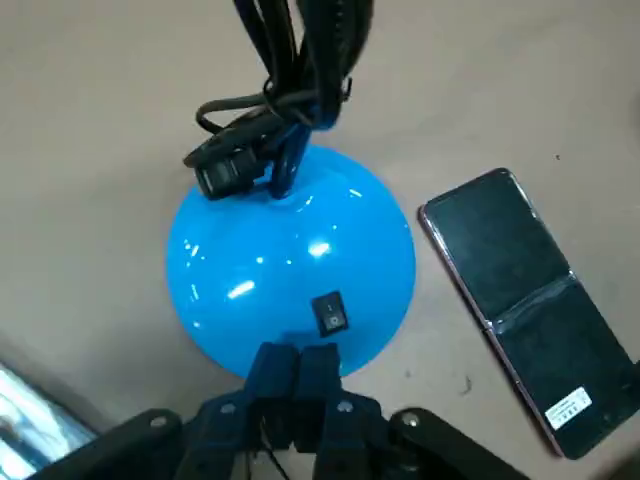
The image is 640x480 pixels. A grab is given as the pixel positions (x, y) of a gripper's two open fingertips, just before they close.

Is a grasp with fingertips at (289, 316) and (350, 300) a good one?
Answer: Yes

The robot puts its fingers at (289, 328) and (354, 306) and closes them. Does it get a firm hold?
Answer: Yes

